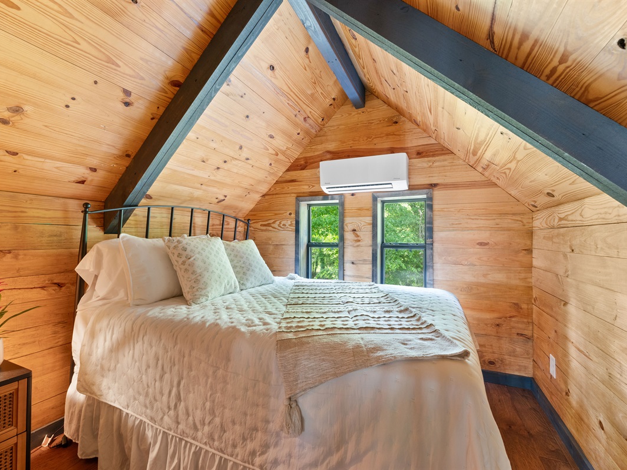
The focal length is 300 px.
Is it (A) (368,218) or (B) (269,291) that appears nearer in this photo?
(B) (269,291)

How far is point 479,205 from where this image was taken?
2.68 metres

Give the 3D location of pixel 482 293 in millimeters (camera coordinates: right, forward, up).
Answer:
(1501, 2661, -517)

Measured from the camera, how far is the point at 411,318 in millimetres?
1419

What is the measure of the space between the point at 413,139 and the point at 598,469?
8.43 feet

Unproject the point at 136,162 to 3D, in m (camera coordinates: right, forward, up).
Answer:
(-1.20, 2.07, 0.50)

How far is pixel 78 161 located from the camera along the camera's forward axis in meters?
1.87

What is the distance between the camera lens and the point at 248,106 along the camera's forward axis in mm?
2406

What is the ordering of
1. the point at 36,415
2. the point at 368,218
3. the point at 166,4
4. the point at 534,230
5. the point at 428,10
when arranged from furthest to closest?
the point at 368,218 → the point at 534,230 → the point at 36,415 → the point at 166,4 → the point at 428,10

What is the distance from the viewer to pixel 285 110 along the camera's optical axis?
2.70 metres

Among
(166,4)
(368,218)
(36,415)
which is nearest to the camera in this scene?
(166,4)

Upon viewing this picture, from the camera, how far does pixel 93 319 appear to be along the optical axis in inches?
66.7

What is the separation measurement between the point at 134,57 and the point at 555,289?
2.94 meters

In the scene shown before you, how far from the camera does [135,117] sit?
1.89 metres

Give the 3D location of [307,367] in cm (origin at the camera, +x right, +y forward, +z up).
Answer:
(-2, 110, -48)

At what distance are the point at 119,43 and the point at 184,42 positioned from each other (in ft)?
1.12

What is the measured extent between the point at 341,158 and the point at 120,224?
2.11 meters

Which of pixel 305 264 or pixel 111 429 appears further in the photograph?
pixel 305 264

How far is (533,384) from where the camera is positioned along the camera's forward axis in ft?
8.04

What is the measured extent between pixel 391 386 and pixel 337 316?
19.8 inches

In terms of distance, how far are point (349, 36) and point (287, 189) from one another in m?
1.70

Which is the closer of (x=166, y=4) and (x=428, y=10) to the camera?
(x=428, y=10)

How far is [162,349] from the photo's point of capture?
4.66 feet
